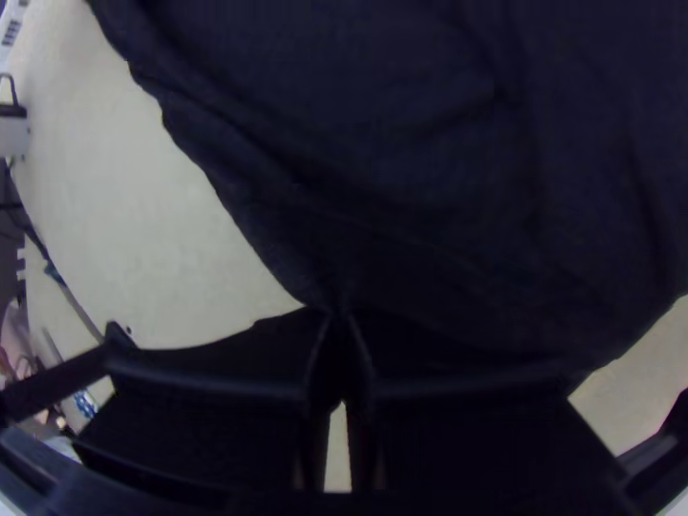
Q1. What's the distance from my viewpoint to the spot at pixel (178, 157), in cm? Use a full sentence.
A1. Along the camera's viewing axis, the spot at pixel (178, 157) is 18.6 cm out.

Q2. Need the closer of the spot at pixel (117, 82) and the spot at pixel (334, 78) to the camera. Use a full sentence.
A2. Between the spot at pixel (117, 82) and the spot at pixel (334, 78), the one more in the foreground is the spot at pixel (334, 78).

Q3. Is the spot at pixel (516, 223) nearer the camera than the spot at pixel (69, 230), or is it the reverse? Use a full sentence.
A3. Comparing the spot at pixel (516, 223) and the spot at pixel (69, 230), the smaller distance from the camera belongs to the spot at pixel (516, 223).

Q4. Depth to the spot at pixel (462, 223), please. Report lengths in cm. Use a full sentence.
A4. From the lens, the spot at pixel (462, 223) is about 14.6 cm away.

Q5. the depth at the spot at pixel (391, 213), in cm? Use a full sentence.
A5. The distance between the camera and the spot at pixel (391, 213) comes out to 15.0 cm.

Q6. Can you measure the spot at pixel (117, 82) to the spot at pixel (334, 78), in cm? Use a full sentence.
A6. Measured in 3D, the distance from the spot at pixel (117, 82) to the spot at pixel (334, 78) is 19.2 cm.

